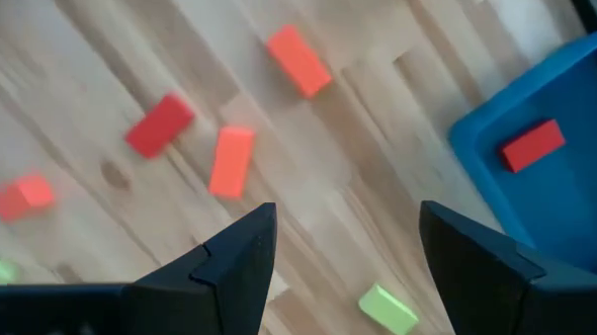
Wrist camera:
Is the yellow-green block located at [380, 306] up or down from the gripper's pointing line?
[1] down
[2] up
[1]

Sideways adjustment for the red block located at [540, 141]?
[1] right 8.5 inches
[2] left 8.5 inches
[1]

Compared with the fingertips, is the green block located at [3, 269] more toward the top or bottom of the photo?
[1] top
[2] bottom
[2]

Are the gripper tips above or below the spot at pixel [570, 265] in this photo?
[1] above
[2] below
[1]

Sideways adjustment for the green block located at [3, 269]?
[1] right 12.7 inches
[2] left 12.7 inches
[2]

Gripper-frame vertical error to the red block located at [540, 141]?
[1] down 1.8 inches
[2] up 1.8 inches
[1]

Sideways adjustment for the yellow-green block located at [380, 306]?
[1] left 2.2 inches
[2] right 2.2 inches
[2]

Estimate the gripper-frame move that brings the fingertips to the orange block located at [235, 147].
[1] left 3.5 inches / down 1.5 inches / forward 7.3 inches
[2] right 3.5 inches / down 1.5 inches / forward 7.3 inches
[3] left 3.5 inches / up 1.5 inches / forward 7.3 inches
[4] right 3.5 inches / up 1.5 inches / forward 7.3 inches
[1]

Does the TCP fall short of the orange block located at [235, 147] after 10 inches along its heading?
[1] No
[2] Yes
[1]

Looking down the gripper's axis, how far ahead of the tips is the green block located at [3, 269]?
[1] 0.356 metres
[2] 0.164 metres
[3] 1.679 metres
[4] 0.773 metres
[2]

